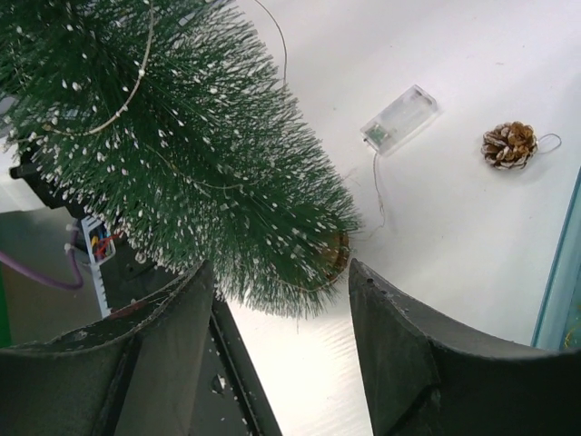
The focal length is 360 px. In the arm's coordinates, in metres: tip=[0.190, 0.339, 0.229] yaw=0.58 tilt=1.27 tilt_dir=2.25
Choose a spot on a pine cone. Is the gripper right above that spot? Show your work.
Pine cone: at (509, 145)
Where the gripper would land: (357, 322)
Error right in the image: about 0.151 m
Error up in the image: about 0.140 m
Image right, in the arm's axes = (cos(yaw), sin(yaw)) = (cos(0.58), sin(0.58)) = (0.836, 0.548)
Image up, in the arm's axes = (-sin(yaw), cos(yaw)) = (-0.548, 0.836)
Move = error right * image right + error up * image up = 0.151 * (0.836, 0.548) + 0.140 * (-0.548, 0.836) = (0.050, 0.200) m
New position = tip + move = (0.190, 0.339) + (0.050, 0.200) = (0.240, 0.539) m
Distance to move = sqrt(0.050^2 + 0.200^2) = 0.206 m
Lined up (within 0.02 m)? 0.206 >= 0.02, so no
